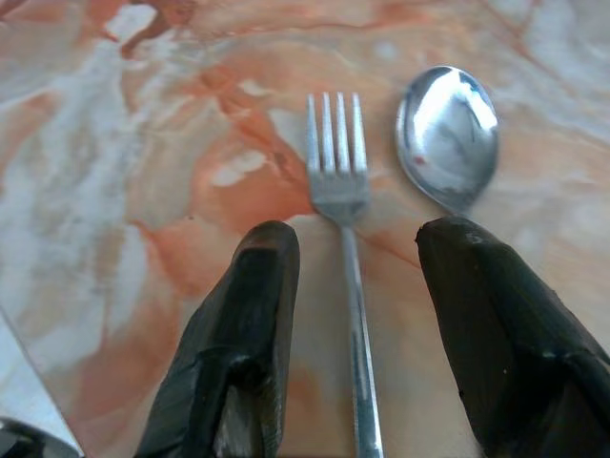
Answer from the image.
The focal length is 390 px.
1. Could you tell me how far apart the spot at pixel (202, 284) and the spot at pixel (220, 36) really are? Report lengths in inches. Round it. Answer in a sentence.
Measured in 3D, the distance from the spot at pixel (202, 284) to the spot at pixel (220, 36) is 5 inches.
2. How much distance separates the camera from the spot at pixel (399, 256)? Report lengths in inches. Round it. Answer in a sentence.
The estimated depth of the spot at pixel (399, 256) from the camera is 6 inches.
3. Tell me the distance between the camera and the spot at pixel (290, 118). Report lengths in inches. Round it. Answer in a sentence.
The spot at pixel (290, 118) lies at roughly 7 inches from the camera.
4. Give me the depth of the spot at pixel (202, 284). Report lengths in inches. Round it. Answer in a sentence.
From the viewpoint of this photo, the spot at pixel (202, 284) is 5 inches away.
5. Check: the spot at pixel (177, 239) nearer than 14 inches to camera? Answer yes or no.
yes
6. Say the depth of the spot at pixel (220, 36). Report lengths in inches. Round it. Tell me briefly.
The spot at pixel (220, 36) sits 8 inches from the camera.
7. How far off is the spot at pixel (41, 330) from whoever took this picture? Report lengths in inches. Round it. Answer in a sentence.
The range from the camera to the spot at pixel (41, 330) is 5 inches.
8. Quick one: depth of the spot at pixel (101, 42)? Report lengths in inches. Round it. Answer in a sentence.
The z-distance from the camera to the spot at pixel (101, 42) is 8 inches.
